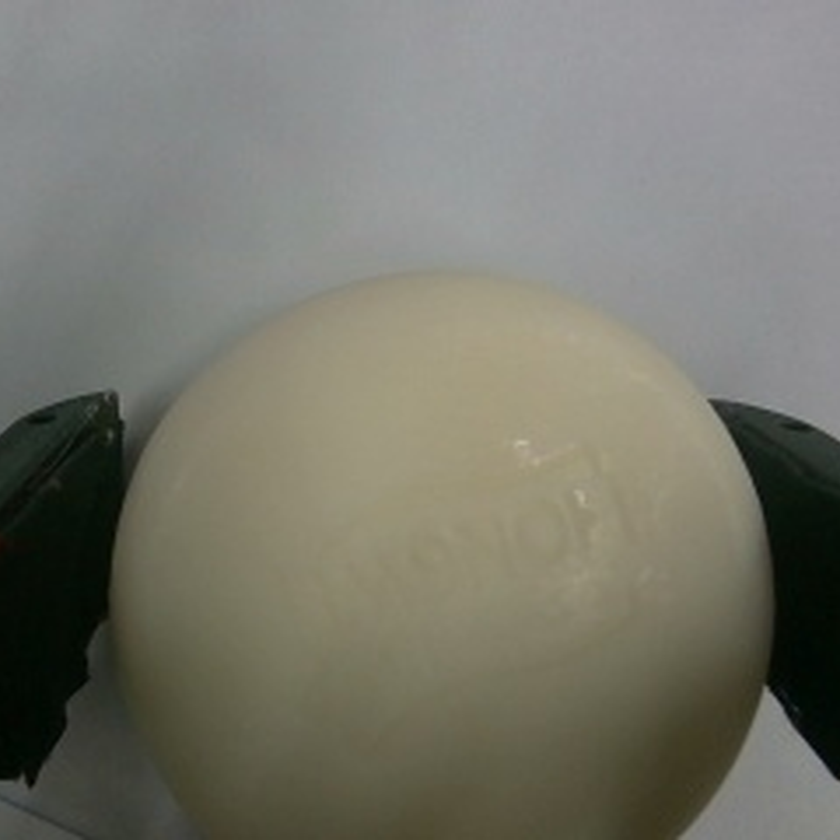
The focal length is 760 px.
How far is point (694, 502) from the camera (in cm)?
7.2
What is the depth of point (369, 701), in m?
0.066
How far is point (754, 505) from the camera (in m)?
0.076
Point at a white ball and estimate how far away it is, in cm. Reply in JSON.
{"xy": [442, 603], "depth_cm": 6.6}
